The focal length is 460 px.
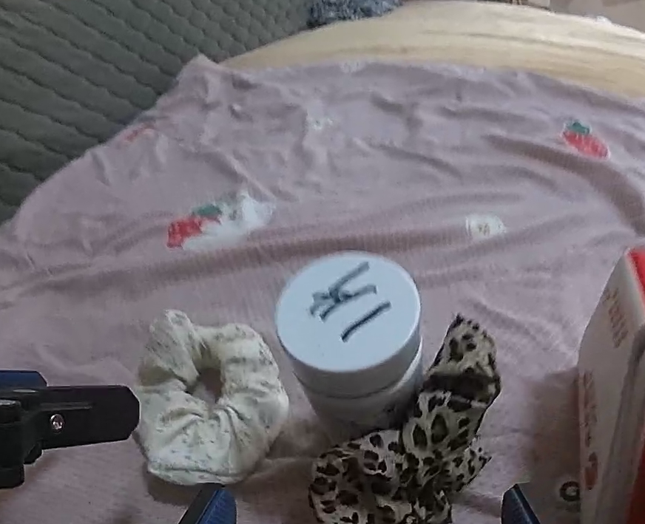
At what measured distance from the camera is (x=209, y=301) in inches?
11.74

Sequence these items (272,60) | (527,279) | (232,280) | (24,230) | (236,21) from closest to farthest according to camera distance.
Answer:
(527,279)
(232,280)
(24,230)
(272,60)
(236,21)

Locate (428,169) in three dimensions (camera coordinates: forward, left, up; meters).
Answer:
(0.413, -0.096, 0.089)

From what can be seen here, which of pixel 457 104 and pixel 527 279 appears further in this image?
pixel 457 104

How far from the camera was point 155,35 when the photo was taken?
763mm

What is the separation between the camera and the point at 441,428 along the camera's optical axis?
14.7 cm

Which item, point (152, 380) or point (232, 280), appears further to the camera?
point (232, 280)

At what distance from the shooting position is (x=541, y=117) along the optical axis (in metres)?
0.48

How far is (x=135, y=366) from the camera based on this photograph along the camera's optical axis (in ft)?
0.87

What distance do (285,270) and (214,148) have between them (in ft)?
0.88

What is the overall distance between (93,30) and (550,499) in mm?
852

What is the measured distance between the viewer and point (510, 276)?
0.945 ft

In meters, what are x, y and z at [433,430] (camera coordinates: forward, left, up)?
(0.147, -0.039, -0.058)

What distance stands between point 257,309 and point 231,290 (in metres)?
0.03

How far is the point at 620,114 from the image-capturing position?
1.636 feet

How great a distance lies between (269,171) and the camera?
44.9cm

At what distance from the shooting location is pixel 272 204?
394 mm

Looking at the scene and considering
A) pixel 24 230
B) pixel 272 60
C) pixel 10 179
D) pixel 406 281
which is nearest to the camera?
pixel 406 281

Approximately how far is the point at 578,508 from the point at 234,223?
318mm

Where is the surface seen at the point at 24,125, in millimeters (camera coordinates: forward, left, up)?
(537, 425, 222)

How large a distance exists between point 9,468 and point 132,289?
25.3 cm

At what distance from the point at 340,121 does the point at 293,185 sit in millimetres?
151

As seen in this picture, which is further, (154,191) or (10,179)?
(10,179)
